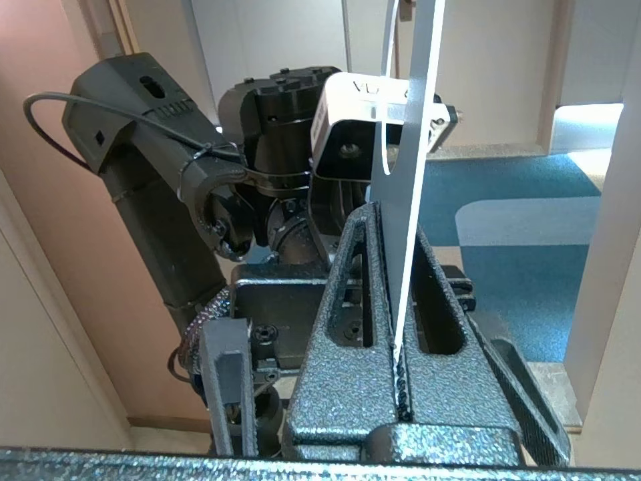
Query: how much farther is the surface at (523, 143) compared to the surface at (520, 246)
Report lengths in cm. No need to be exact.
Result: 90 centimetres.
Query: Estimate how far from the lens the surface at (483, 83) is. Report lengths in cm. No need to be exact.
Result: 265 centimetres.
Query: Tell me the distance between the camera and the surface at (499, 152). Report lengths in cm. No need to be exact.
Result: 279 centimetres.
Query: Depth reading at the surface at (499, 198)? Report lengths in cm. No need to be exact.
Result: 228 centimetres.
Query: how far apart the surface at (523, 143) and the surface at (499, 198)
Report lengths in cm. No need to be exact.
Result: 73 centimetres.
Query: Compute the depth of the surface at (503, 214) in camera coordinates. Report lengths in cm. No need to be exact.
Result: 213 centimetres.
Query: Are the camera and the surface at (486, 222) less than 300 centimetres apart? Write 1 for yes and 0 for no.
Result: 1
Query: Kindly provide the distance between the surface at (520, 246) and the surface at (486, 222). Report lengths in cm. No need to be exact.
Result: 26 centimetres.
